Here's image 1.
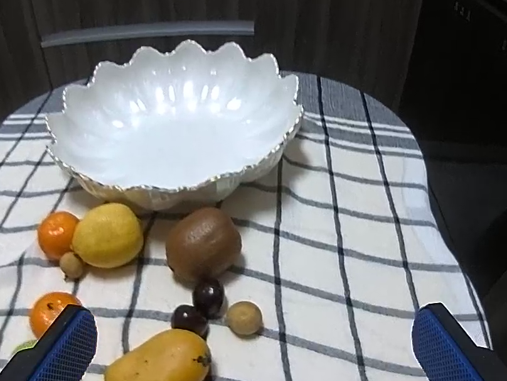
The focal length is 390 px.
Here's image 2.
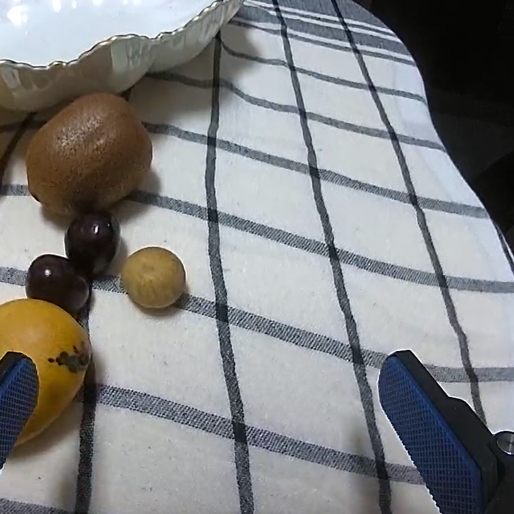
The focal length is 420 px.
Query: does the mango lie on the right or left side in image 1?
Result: left
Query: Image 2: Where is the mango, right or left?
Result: left
